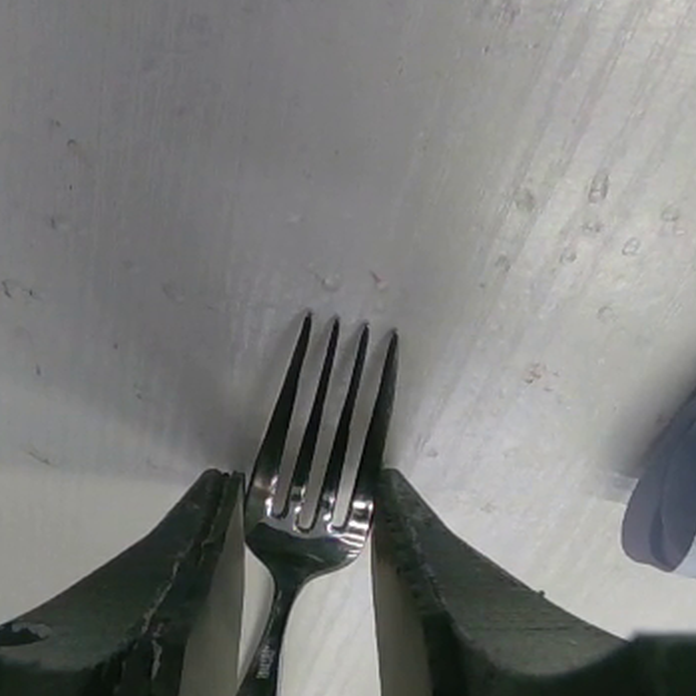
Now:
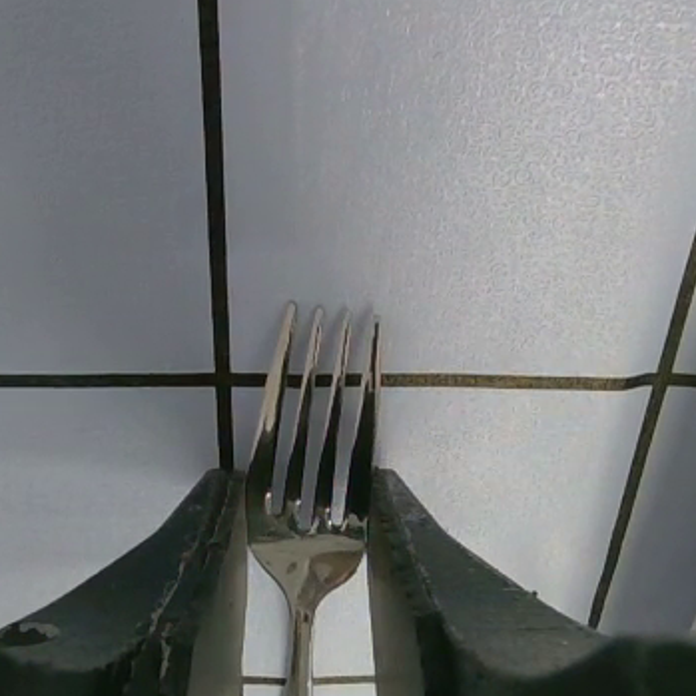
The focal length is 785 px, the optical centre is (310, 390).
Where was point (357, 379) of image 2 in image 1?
moved
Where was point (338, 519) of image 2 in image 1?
moved
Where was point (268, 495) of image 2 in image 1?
moved
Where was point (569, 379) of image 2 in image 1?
out of view
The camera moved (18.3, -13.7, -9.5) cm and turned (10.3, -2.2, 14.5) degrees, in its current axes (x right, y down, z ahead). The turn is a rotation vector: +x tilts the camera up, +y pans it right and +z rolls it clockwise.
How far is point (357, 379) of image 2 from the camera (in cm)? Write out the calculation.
Match in image 1: it moved, so can't triangulate
Depth by eye ≈ 14.1 cm
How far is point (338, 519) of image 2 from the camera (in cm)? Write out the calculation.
Match in image 1: it moved, so can't triangulate
Depth by eye ≈ 14.4 cm
